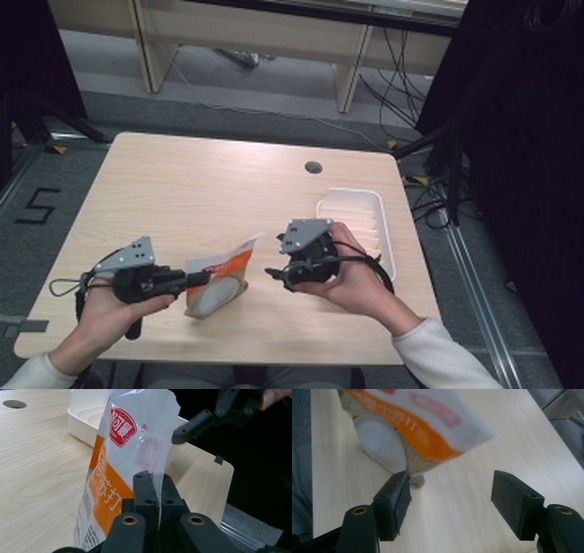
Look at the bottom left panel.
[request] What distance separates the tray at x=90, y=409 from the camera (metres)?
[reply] 0.396 metres
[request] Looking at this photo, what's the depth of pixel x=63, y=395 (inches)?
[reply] 22.5 inches
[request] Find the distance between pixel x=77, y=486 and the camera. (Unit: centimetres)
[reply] 30.7 centimetres
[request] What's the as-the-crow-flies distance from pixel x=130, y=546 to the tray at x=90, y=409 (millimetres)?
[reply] 384 millimetres
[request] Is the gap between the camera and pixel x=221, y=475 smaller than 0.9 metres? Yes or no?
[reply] yes
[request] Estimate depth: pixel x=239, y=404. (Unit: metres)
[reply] 0.202 metres
